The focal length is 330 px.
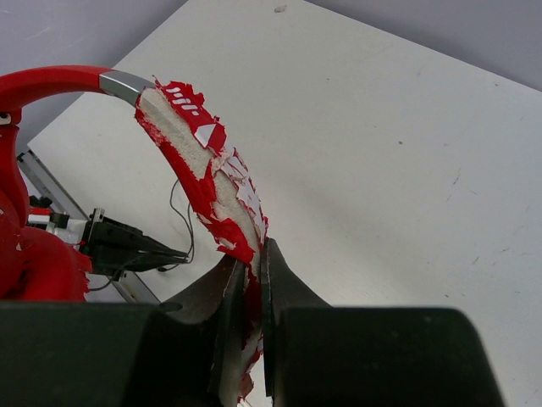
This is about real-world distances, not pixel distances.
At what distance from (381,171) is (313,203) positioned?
5.09 inches

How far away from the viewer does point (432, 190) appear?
0.541 meters

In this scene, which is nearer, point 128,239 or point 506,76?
point 128,239

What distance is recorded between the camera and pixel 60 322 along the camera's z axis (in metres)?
0.033

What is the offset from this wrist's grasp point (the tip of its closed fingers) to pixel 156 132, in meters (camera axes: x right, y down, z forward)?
(-0.030, -0.040, -0.046)

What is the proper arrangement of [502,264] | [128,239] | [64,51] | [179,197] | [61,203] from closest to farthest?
[128,239], [502,264], [179,197], [61,203], [64,51]

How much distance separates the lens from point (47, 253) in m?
0.161

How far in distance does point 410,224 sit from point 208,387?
52.5 cm

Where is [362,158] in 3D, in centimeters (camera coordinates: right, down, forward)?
(16.4, -9.0, 59.2)

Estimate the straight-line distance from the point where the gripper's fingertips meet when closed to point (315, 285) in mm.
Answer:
391

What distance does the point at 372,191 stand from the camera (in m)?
0.562

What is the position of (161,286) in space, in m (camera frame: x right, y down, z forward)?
(-0.190, 0.134, 0.573)

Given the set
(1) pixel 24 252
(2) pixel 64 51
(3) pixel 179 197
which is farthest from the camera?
(2) pixel 64 51

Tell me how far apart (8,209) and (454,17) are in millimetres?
712

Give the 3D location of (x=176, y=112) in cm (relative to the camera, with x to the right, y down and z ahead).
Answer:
(-2.9, -3.0, 10.3)

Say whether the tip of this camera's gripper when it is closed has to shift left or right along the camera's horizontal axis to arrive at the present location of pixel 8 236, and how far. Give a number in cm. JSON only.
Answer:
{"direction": "left", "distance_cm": 10.5}

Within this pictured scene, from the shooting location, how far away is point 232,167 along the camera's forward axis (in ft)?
0.358

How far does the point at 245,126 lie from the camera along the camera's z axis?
26.65 inches

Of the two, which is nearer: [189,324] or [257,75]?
[189,324]

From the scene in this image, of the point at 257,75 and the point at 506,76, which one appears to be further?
the point at 257,75

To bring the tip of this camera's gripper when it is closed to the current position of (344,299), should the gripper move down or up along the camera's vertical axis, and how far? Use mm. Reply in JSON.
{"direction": "down", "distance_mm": 121}

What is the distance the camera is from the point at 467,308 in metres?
0.461

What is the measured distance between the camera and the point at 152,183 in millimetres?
669

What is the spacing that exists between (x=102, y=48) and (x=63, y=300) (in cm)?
88.0

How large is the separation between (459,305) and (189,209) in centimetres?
47.0

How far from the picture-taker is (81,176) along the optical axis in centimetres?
71.8

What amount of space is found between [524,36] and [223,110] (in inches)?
21.43
